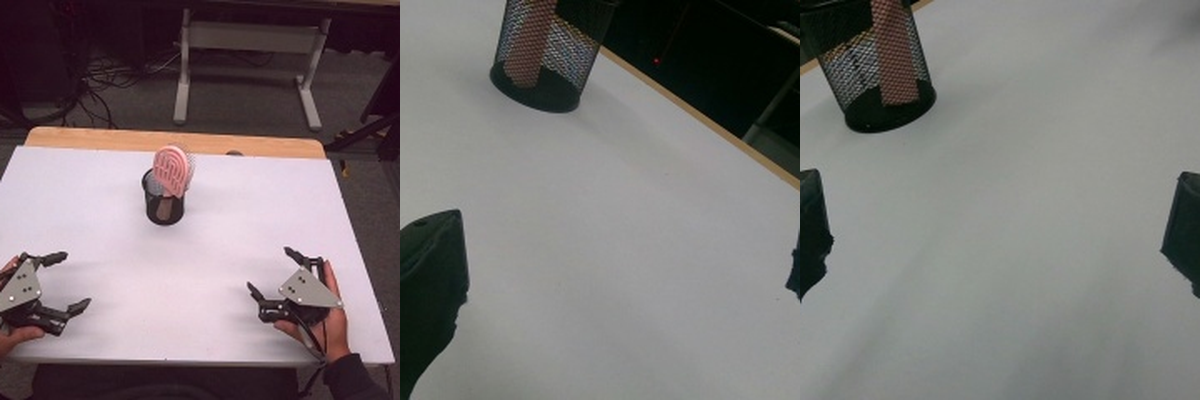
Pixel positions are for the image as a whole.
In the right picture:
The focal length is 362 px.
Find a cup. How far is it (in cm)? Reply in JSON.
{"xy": [865, 64], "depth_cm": 26.7}
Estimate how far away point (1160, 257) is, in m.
0.159
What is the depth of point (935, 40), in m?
0.437
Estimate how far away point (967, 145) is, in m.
0.254
